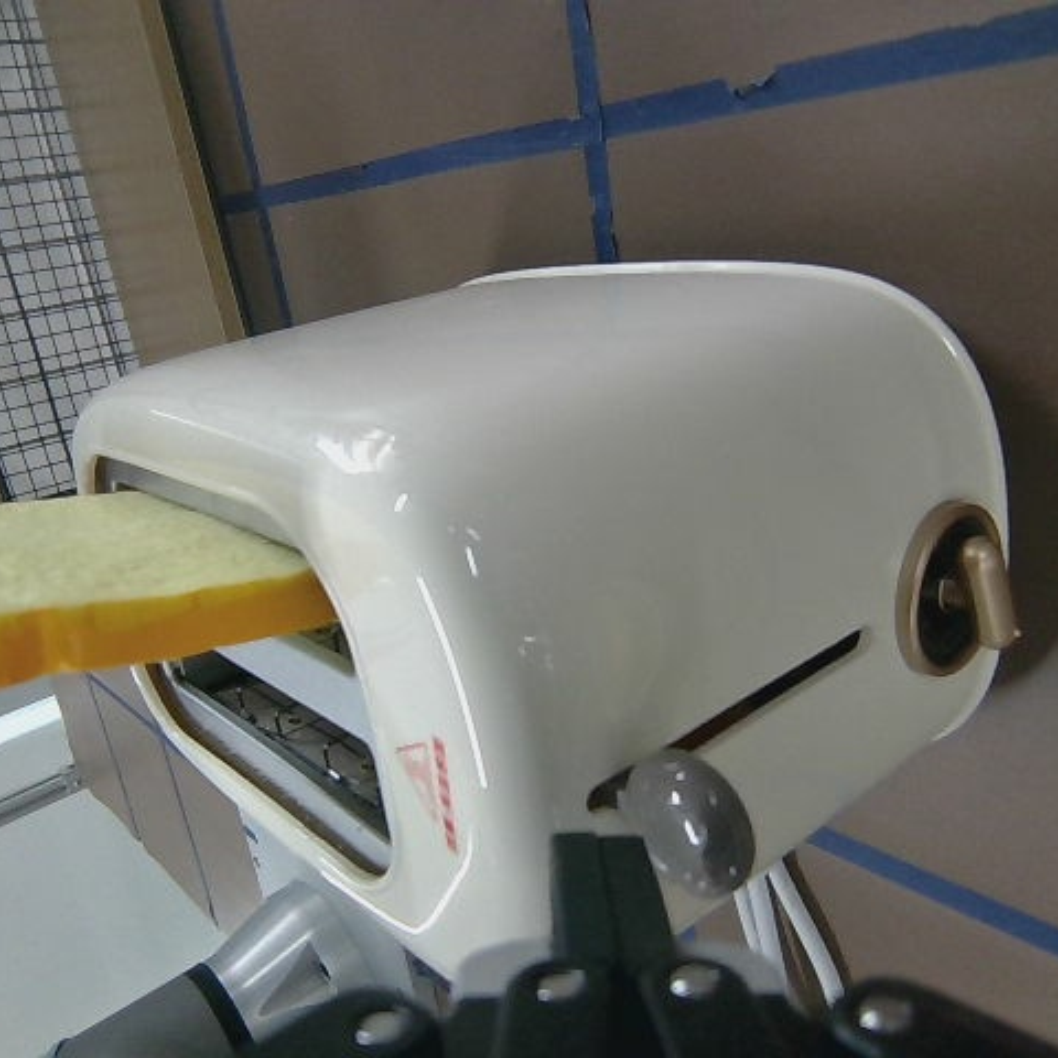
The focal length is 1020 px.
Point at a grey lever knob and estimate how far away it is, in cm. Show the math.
Location: (677, 799)
Endpoints: (650, 756), (732, 889)
Size in the image = sqrt((732 - 650)^2 + (889 - 756)^2) = 156 px
Real size ≈ 2.4 cm
Depth = focal length * real size / size in the image = 1020 * 2.4 / 156 = 15.7 cm
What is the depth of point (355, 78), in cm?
41.2
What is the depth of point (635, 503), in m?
0.180
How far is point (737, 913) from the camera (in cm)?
38.9
